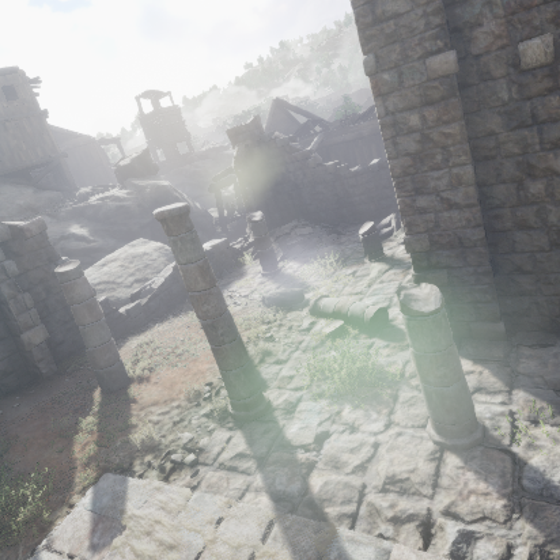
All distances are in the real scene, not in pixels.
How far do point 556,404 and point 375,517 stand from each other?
302cm

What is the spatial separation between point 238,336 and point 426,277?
11.8ft

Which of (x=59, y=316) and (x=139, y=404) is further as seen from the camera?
(x=59, y=316)

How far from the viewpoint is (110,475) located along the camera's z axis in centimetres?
720

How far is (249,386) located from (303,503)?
2.23 meters

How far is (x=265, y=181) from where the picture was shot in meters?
19.8

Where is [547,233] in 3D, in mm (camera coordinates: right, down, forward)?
(4338, -808, 7246)

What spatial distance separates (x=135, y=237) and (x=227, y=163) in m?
21.2

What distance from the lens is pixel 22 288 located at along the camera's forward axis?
34.8 feet

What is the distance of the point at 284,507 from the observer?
6125mm

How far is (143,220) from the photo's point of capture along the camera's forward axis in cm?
2273

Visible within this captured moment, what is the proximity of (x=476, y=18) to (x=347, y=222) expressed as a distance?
13097mm

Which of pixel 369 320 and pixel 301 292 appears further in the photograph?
pixel 301 292

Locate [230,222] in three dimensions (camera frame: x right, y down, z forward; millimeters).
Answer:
(-3061, -3629, 26217)

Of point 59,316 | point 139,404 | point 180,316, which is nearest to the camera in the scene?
point 139,404

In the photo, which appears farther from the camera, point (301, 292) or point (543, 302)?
point (301, 292)

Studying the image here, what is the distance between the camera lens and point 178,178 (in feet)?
137

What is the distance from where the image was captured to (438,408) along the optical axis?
613 cm

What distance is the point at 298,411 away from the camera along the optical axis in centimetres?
789

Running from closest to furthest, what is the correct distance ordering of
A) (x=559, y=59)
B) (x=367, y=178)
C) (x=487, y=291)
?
1. (x=559, y=59)
2. (x=487, y=291)
3. (x=367, y=178)

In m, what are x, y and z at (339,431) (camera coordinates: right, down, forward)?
(0.89, 2.28, 7.15)

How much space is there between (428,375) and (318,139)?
1984 centimetres

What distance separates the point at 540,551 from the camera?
482cm
